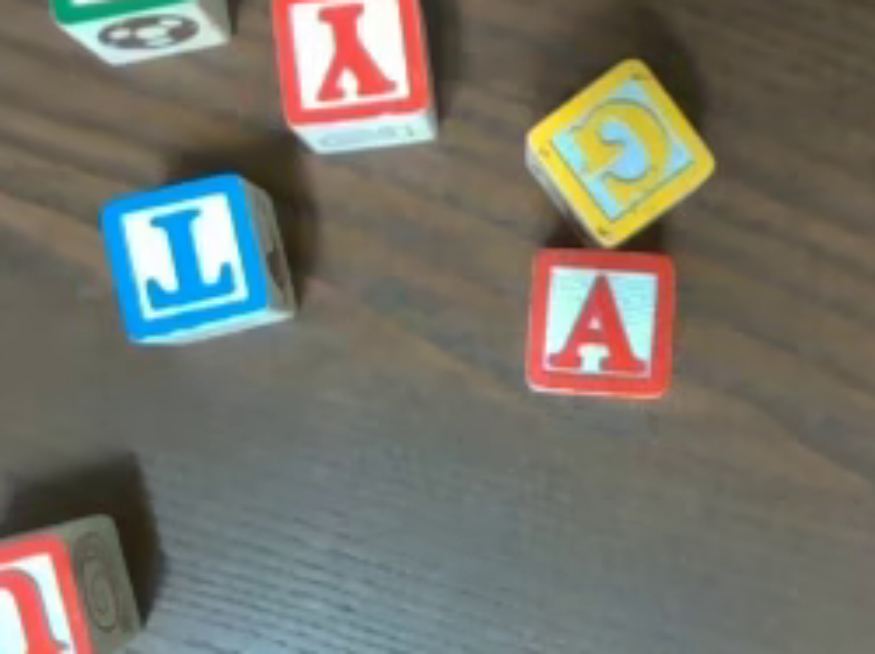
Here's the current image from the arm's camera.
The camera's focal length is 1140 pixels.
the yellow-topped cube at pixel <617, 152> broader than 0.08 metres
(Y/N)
N.
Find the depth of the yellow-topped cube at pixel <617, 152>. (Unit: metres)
Approx. 0.24 metres.
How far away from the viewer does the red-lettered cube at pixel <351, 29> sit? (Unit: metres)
Approx. 0.24 metres.
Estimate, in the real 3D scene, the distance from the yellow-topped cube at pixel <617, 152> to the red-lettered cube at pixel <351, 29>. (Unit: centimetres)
Approx. 6 centimetres.
